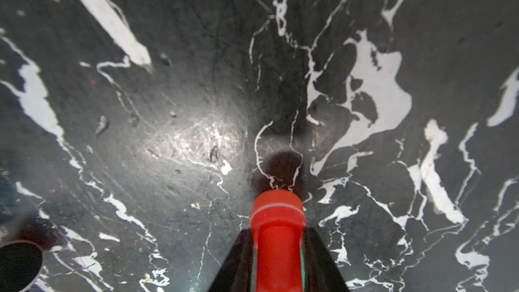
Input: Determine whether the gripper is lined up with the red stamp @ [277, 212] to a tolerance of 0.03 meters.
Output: yep
